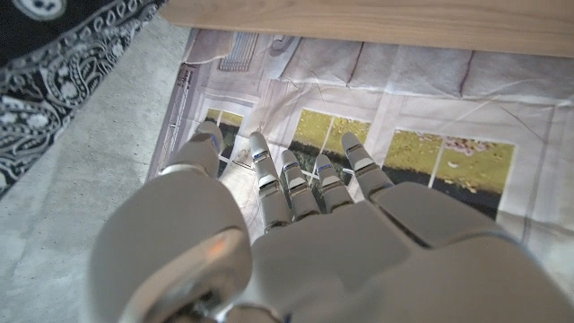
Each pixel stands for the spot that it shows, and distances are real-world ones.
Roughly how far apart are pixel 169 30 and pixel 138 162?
50.0 cm

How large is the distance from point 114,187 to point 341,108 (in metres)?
0.888

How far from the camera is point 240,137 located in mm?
563

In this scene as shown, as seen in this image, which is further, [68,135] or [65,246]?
[65,246]

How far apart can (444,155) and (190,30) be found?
85.9 centimetres

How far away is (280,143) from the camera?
47.2 cm

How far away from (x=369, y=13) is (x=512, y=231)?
361mm

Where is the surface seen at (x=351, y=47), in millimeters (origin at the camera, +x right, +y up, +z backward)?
(152, 243, -442)

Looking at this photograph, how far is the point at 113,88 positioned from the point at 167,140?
0.762 feet

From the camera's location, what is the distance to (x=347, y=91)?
421 millimetres

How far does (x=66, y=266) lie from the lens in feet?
2.436

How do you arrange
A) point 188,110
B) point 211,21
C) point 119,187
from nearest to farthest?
1. point 211,21
2. point 188,110
3. point 119,187

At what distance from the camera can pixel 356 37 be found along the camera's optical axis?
417 mm

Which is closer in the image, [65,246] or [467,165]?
[467,165]

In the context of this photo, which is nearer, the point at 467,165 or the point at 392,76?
the point at 467,165

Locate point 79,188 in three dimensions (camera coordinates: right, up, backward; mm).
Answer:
(-713, -72, -700)

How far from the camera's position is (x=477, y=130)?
0.984ft

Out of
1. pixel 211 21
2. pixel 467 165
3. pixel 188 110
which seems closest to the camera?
pixel 467 165

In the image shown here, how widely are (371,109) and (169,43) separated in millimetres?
802

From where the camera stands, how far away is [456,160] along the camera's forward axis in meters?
0.300

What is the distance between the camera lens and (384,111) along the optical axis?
0.378 metres

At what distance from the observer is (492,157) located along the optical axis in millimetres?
280

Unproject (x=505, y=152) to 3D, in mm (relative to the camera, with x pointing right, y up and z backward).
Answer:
(308, 18, -276)
